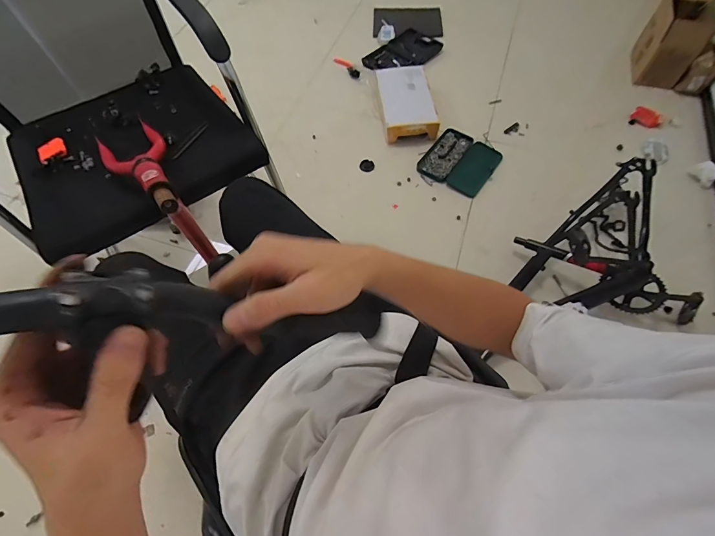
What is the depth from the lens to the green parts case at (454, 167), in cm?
135.8
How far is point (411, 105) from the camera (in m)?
1.377
